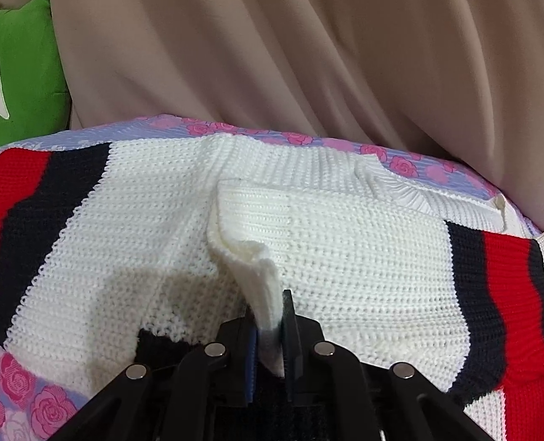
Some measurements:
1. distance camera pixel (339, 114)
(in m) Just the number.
0.253
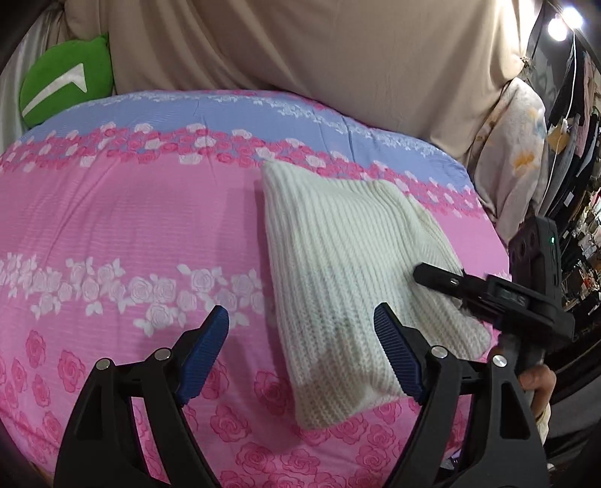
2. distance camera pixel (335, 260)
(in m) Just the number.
0.192
